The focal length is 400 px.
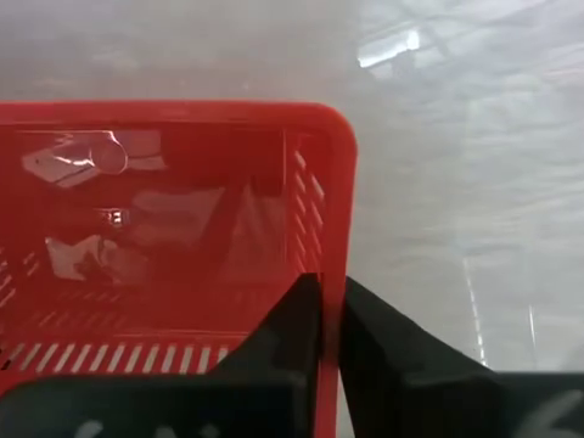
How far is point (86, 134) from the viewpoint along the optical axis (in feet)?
0.518

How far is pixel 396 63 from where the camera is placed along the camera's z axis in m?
0.153

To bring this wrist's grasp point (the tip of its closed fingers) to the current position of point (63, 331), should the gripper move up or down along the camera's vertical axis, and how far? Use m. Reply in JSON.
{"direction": "down", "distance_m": 0.034}

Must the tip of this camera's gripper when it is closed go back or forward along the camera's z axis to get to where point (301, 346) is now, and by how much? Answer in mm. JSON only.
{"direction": "back", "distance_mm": 44}

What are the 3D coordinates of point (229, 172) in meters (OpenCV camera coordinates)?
(-0.026, -0.019, 0.164)

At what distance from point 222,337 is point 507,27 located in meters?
0.179

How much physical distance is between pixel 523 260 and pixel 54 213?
0.746 feet

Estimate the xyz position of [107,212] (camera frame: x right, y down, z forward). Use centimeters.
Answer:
(-8.0, -0.3, 17.0)

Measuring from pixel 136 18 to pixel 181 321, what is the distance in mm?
131

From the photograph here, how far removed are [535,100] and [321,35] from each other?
93 millimetres

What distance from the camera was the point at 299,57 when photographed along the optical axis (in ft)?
0.496

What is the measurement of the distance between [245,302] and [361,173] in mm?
81

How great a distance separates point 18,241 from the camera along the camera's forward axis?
0.571ft

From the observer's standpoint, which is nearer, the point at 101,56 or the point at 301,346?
the point at 301,346

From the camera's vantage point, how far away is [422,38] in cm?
14.9

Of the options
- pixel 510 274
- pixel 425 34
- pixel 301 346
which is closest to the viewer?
pixel 301 346

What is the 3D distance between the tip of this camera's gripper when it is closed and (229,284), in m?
0.084

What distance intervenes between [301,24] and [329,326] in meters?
0.111

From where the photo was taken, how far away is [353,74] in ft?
0.508

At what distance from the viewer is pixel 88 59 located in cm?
14.9

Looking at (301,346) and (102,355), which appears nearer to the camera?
(301,346)

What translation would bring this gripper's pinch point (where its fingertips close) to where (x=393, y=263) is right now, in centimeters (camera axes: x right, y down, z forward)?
(4.2, 0.3, 9.2)

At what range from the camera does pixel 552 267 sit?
205 mm

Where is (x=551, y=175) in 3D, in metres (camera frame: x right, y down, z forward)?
(0.119, -0.020, 0.179)

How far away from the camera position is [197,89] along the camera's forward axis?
156 millimetres

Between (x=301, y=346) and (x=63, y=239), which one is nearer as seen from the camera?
(x=301, y=346)

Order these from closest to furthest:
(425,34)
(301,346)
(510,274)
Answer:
1. (301,346)
2. (425,34)
3. (510,274)
